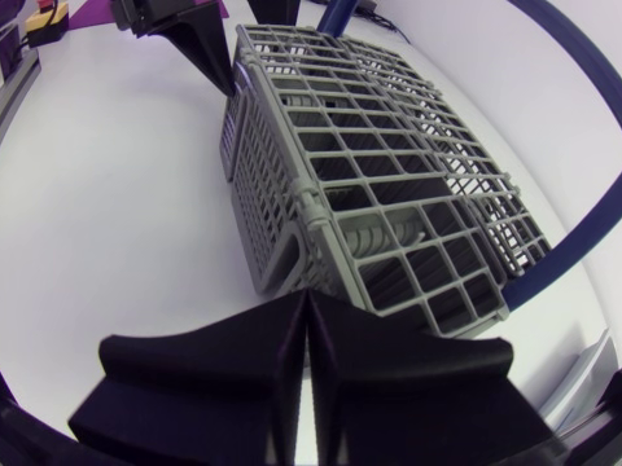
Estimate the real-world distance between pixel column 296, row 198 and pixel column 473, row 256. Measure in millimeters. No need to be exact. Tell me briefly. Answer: About 88 mm apart.
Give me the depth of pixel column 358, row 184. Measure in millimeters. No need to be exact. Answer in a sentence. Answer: It's 121 mm away.
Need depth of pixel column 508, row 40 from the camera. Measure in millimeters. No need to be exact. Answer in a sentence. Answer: The depth is 460 mm.
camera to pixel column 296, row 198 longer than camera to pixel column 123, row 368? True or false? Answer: true
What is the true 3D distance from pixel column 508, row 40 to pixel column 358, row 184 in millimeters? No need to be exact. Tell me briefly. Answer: Somewhere around 701 mm.
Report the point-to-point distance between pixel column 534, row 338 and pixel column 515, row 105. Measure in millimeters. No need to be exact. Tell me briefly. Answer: Around 524 mm, point to point.
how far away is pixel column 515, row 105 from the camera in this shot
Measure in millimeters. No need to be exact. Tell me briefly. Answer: 508 mm.
